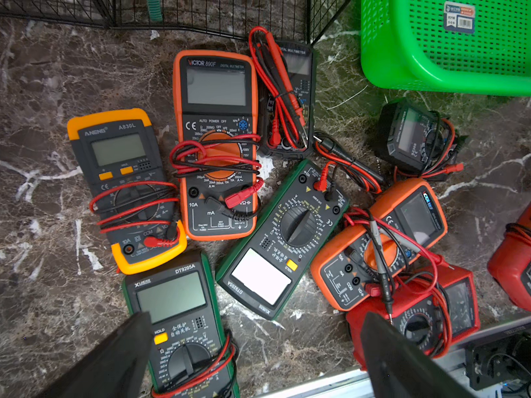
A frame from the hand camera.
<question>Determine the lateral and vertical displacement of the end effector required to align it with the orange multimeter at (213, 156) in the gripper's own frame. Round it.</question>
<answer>left 4 cm, up 3 cm</answer>
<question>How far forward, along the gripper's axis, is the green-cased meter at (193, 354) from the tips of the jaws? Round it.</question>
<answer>8 cm</answer>
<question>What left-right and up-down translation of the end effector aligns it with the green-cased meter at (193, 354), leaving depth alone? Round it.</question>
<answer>left 6 cm, down 15 cm</answer>
